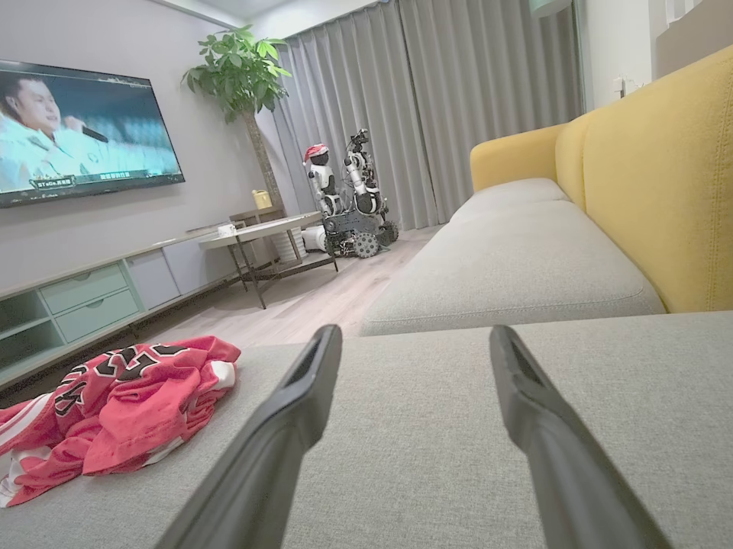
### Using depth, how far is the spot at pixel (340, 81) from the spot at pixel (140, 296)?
275 cm

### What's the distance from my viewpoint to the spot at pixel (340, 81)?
386 cm

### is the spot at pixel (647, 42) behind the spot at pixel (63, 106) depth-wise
no

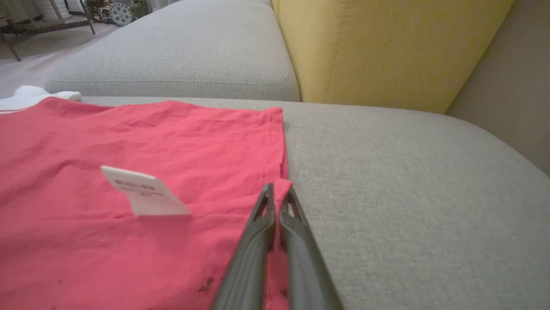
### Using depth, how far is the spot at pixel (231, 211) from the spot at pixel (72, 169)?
13 cm

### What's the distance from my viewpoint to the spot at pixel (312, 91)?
45 cm

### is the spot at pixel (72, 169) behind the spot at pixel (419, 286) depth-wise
yes

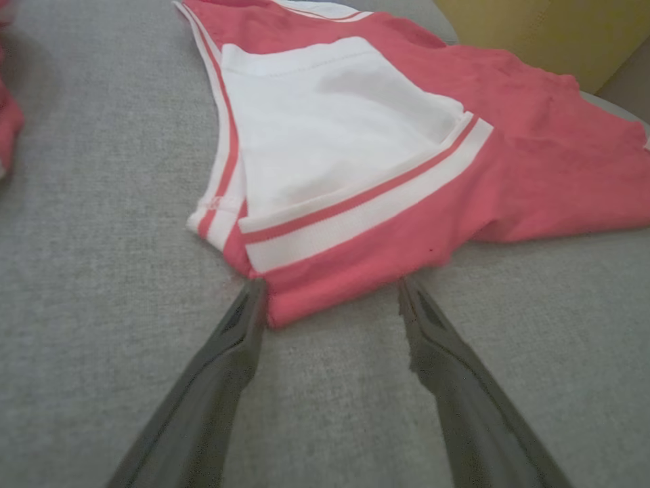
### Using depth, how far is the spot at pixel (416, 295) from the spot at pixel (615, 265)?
16 cm

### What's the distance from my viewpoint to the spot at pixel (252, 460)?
8 cm

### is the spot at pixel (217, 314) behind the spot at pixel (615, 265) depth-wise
no

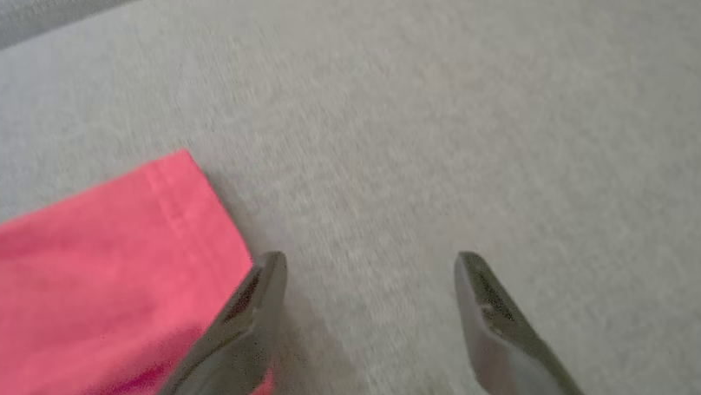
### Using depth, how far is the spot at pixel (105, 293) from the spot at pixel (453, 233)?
11 cm

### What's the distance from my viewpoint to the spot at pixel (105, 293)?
13 cm

